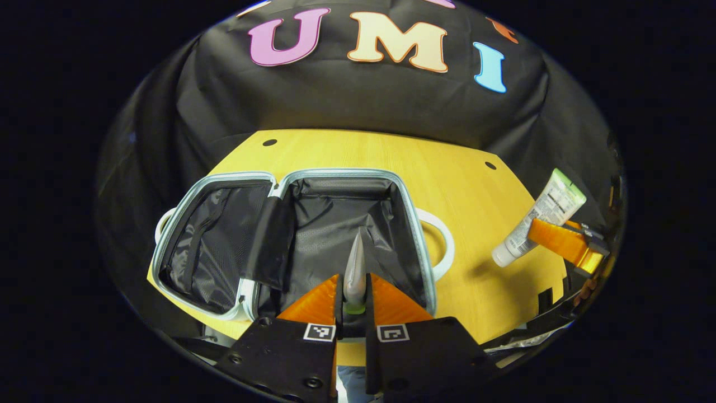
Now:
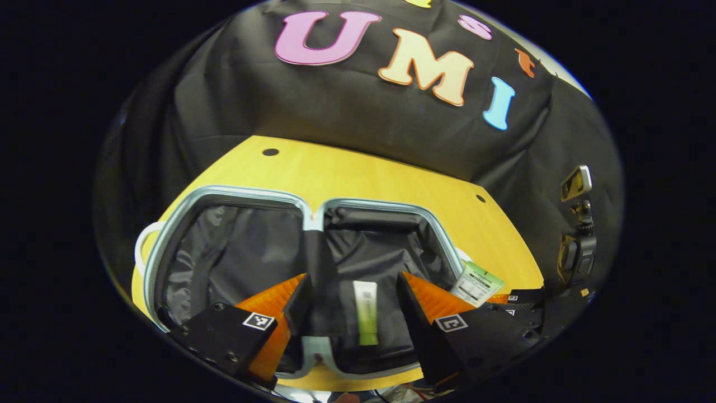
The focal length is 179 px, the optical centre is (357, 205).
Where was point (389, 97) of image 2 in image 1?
[366, 75]
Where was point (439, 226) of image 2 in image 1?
[404, 188]
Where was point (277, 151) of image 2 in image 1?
[276, 140]
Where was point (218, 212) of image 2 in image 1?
[217, 194]
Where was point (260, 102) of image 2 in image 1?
[254, 102]
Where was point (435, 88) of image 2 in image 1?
[411, 59]
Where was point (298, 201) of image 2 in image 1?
[270, 176]
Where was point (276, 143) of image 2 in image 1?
[276, 134]
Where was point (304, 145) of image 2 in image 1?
[300, 133]
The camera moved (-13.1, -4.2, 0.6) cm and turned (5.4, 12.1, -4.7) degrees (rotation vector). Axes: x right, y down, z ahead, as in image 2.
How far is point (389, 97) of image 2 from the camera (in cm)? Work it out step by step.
Same point in image 1: (366, 75)
Lens distortion: too large to triangulate
Depth ≈ 47.1 cm
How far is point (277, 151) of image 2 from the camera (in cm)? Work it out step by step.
Same point in image 1: (276, 140)
Lens distortion: too large to triangulate
Depth ≈ 50.5 cm
